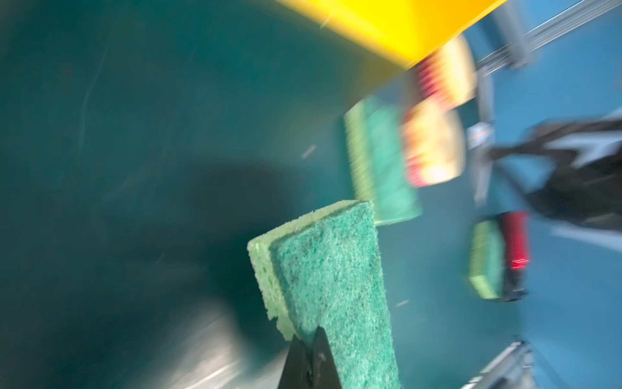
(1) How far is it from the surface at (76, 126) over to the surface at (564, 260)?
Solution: 830 mm
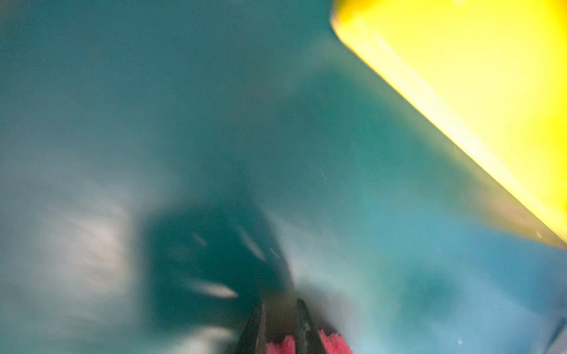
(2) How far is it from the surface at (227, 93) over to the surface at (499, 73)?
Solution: 142 mm
